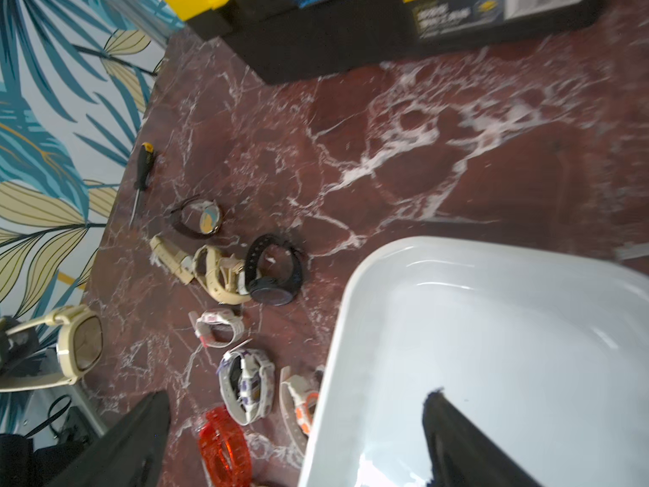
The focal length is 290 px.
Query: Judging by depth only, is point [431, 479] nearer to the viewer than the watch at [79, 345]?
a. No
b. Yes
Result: a. No
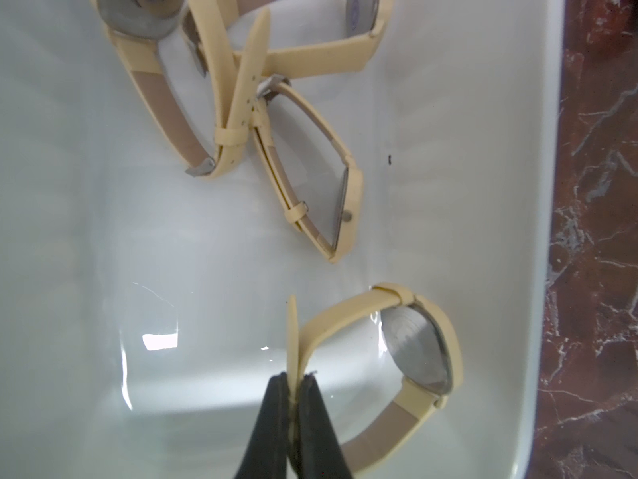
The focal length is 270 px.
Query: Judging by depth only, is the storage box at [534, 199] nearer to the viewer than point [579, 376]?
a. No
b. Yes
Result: b. Yes
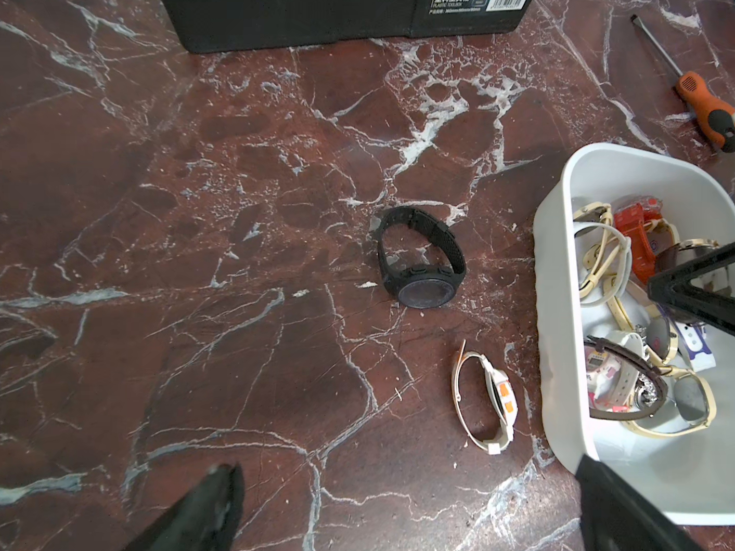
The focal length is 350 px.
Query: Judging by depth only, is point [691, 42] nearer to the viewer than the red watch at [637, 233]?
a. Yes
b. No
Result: b. No
